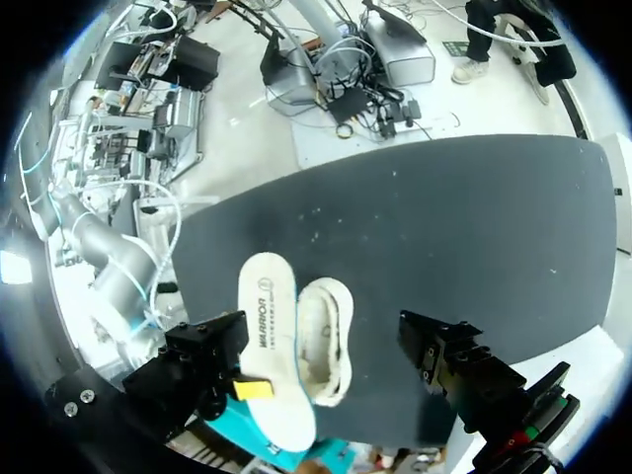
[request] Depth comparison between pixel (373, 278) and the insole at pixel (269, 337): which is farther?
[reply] Pixel (373, 278)
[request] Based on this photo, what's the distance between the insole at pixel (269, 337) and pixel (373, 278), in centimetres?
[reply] 17.2 centimetres
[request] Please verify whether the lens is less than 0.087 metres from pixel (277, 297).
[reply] No
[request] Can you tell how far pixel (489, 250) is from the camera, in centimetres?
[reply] 22.0 centimetres
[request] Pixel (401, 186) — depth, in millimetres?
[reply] 258 millimetres
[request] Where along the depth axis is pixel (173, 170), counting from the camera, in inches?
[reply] 61.7 inches
